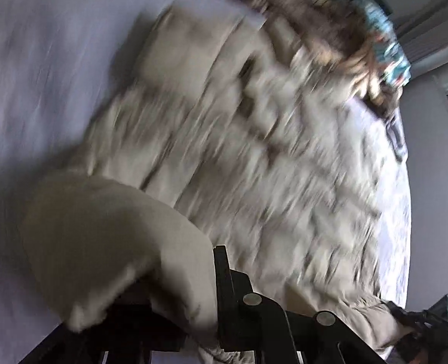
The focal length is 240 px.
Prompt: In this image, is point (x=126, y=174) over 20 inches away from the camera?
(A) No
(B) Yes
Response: (A)

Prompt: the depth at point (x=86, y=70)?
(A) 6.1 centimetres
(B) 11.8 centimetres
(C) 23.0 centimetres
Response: (C)

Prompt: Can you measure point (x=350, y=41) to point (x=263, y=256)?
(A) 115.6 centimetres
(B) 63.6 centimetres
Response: (B)

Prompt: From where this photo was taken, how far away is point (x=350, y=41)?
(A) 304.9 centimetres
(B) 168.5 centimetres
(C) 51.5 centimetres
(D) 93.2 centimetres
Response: (C)

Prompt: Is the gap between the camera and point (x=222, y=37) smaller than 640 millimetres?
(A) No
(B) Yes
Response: (B)

